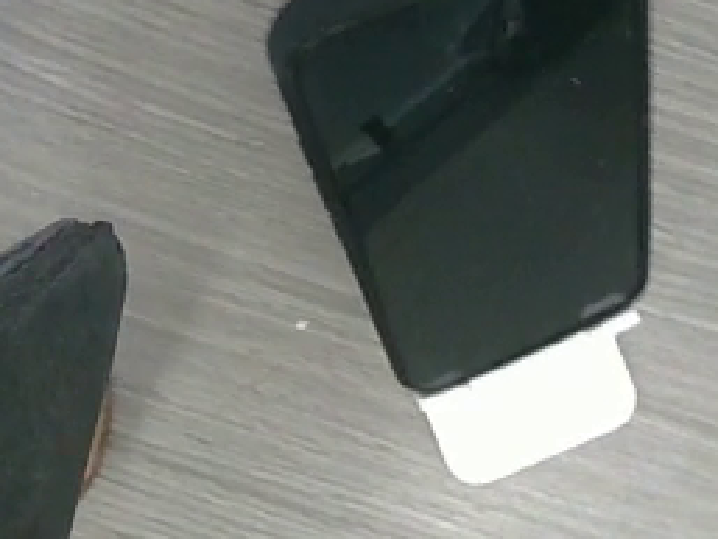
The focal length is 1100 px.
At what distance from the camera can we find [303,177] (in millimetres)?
368

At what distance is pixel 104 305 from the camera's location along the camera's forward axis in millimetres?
150

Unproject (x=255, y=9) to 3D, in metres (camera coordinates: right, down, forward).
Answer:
(-0.035, -0.088, 0.368)

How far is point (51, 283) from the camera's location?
130mm

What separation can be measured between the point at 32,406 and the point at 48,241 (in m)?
0.024

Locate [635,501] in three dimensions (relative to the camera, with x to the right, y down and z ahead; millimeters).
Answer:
(92, 76, 367)

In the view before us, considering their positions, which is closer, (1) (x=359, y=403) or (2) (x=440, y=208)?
(2) (x=440, y=208)

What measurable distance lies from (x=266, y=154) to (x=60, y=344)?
0.240 metres

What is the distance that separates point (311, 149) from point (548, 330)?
0.116 meters

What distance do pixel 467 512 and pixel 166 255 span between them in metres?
0.129

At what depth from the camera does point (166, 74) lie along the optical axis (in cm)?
36.9

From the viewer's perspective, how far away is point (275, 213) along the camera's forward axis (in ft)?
1.210

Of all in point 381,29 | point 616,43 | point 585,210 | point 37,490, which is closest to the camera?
point 37,490

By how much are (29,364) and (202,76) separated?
256mm

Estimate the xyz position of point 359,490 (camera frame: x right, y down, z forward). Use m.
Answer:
(0.001, 0.071, 0.369)

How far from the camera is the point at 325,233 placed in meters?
0.368

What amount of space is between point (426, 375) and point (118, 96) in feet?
0.483

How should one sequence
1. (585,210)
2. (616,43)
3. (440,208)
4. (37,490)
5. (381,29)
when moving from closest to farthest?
(37,490)
(381,29)
(616,43)
(440,208)
(585,210)

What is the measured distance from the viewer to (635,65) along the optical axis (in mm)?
223

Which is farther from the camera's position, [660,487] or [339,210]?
[660,487]

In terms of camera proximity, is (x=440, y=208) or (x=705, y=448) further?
(x=705, y=448)

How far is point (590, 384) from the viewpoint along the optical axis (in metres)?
0.359

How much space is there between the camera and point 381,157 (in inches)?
8.73
